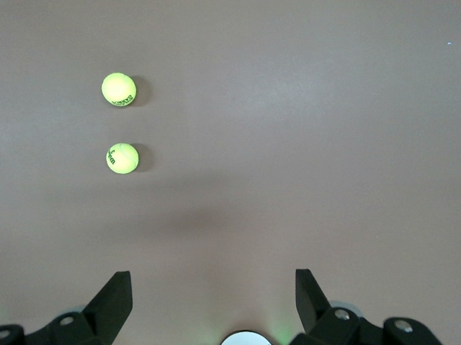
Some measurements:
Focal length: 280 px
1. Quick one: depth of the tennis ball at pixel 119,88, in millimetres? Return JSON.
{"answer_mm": 566}
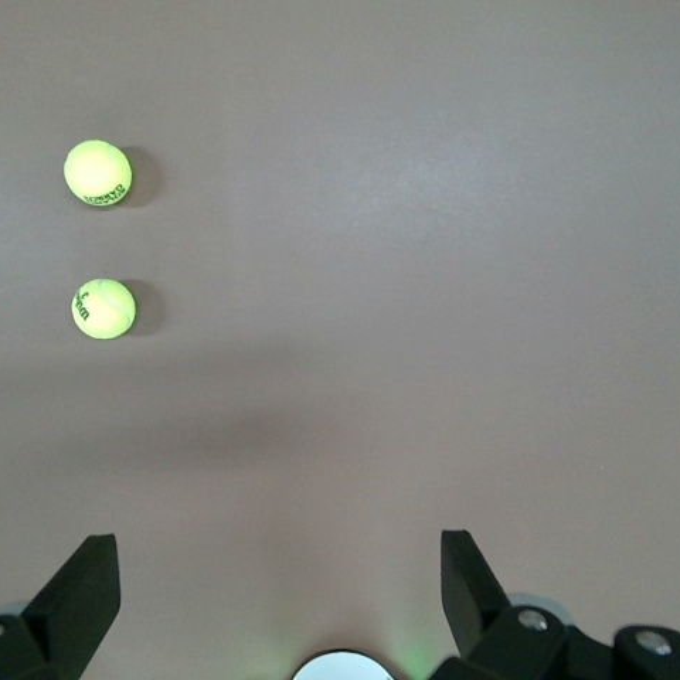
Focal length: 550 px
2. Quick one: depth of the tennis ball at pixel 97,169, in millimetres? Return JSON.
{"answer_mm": 566}
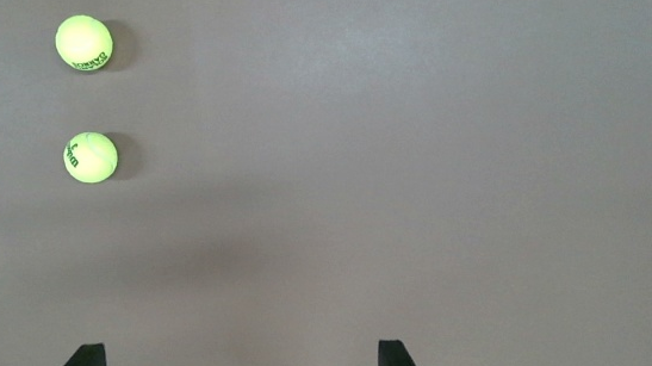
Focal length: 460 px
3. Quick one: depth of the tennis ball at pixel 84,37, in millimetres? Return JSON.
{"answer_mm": 564}
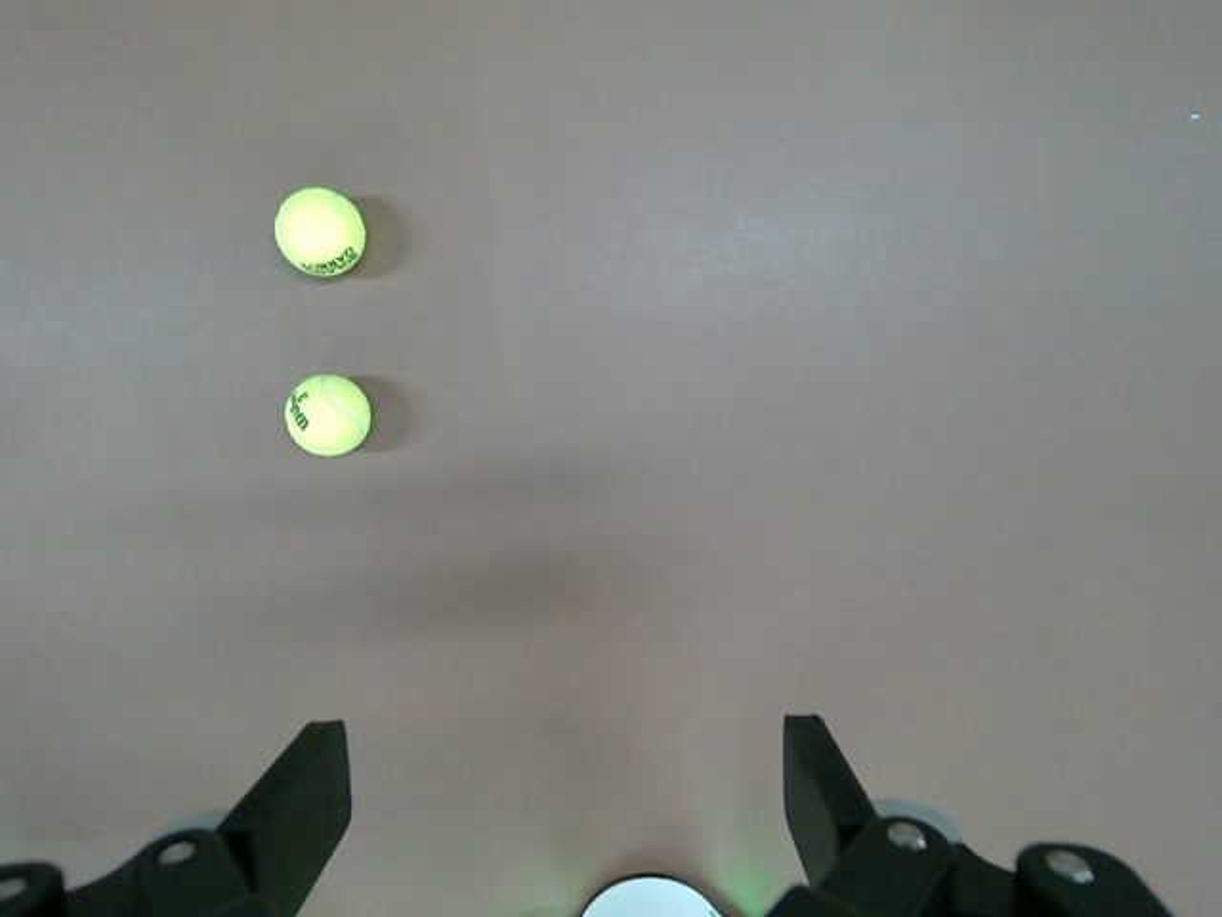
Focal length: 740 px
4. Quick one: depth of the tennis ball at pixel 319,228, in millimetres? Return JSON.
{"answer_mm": 567}
